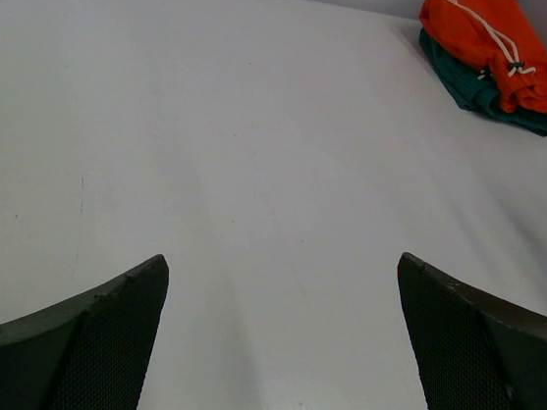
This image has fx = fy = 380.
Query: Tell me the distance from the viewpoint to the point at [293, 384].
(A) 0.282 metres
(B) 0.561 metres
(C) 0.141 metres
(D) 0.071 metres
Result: A
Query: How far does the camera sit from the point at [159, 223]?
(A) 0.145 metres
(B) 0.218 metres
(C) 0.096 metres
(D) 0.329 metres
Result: D
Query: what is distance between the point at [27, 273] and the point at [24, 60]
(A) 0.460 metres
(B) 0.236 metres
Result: B
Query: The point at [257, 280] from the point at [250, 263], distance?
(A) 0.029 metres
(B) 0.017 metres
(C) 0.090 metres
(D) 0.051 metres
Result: B
